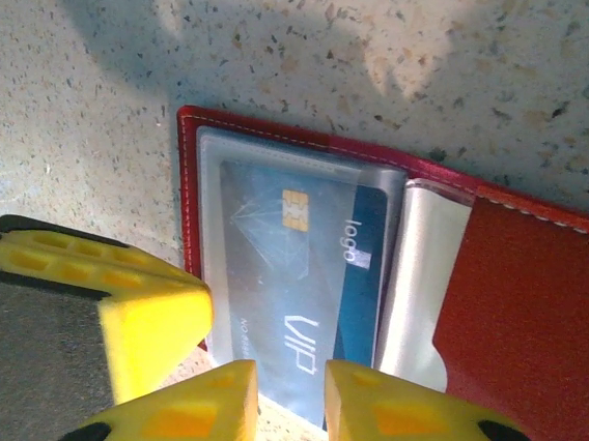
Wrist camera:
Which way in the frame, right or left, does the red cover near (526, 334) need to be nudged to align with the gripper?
left
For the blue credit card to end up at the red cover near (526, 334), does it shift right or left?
right
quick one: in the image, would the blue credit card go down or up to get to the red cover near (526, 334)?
down
